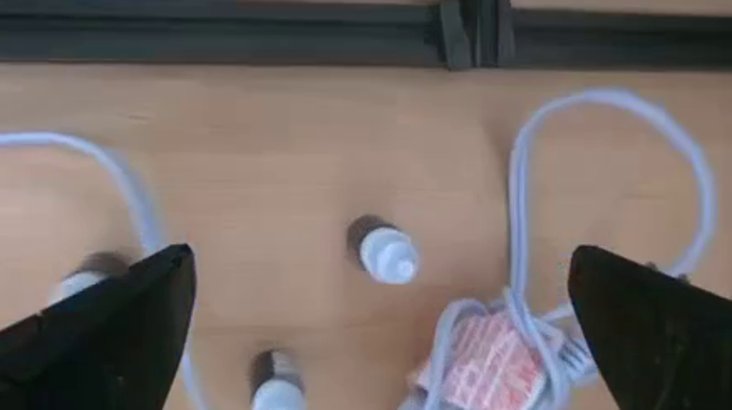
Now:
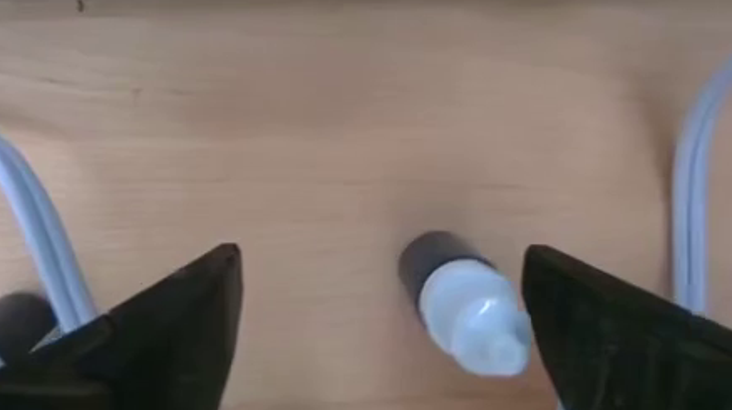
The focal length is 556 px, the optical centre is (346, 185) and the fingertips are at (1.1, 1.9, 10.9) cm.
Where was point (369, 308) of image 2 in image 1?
[328, 262]
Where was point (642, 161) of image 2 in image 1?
[492, 175]
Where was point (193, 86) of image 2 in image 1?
[221, 122]
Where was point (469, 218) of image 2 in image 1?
[389, 206]
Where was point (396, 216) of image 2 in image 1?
[345, 205]
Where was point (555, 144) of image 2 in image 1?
[440, 163]
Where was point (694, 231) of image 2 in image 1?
[521, 217]
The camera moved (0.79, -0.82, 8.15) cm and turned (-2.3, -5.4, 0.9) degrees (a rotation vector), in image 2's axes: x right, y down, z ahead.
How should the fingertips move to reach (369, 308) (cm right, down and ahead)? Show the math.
In image 1: (328, 262)
Lens distortion: small
With the camera's turn undone = (328, 262) rotated by (2.3, 5.4, -0.9) degrees = (381, 239)
Shift in y = 239 - 308 = -69 px
Pixels from centre = 239 - 185 = 54 px
Depth = (focal length · move down - pixels from centre · move ahead) / shift = (556 · (-0.82) - 54 · 8.15) / (-69) = (-455.92 - 440.1) / (-69) = -896.02 / (-69) = 13.0 cm
Right of the camera = (x - centre x) · depth / focal length = (369 - 346) · 13.0 / 556 = 0.5 cm
Down from the camera = (y - centre y) · depth / focal length = (308 - 185) · 13.0 / 556 = 2.9 cm
From the fingertips = (right, down, depth) - fingertips = (0.5, 2.9, 13.0) - (1.1, 1.9, 10.9) = (-0.6, 1.0, 2.1) cm
Between the fingers? no
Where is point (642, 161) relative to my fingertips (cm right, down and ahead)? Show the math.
In image 1: (492, 175)
Lens distortion: small
With the camera's turn undone = (492, 175) rotated by (2.3, 5.4, -0.9) degrees = (550, 149)
Shift in x = 550 - 642 = -92 px
Pixels from centre = 550 - 346 = 204 px
Depth = (focal length · move right - pixels from centre · move ahead) / shift = (556 · 0.79 - 204 · 8.15) / (-92) = (439.24 - 1662.6) / (-92) = -1223.36 / (-92) = 13.3 cm
Right of the camera = (x - centre x) · depth / focal length = (642 - 346) · 13.3 / 556 = 7.1 cm
Down from the camera = (y - centre y) · depth / focal length = (161 - 185) · 13.3 / 556 = -0.6 cm
From the fingertips = (right, down, depth) - fingertips = (7.1, -0.6, 13.3) - (1.1, 1.9, 10.9) = (6.0, -2.5, 2.4) cm
Between the fingers? no
